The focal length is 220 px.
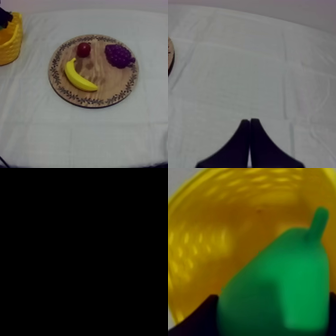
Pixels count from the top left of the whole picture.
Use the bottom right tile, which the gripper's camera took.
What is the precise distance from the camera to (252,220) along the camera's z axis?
0.295 meters

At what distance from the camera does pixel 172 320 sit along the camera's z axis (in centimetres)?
35.0

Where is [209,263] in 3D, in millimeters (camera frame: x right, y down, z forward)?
(-56, 15, 288)

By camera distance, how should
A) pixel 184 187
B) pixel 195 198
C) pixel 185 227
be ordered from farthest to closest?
pixel 185 227
pixel 195 198
pixel 184 187

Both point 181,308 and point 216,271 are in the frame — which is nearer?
point 181,308

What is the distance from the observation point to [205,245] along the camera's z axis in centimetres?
28.8

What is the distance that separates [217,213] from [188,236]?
48 mm

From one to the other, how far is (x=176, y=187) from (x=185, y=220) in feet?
0.437

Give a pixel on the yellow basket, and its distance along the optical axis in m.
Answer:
(220, 213), 0.279 m

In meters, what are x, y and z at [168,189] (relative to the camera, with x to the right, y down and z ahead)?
(-0.145, -0.107, 0.352)

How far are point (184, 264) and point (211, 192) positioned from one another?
0.090 m

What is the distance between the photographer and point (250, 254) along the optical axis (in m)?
0.295

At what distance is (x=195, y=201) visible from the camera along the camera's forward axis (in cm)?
23.4

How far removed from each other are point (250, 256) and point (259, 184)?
95 mm

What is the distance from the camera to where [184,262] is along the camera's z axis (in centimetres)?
25.6

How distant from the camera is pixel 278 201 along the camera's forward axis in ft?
0.923

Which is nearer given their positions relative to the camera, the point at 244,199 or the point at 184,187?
the point at 184,187

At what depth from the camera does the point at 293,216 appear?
27.6 centimetres
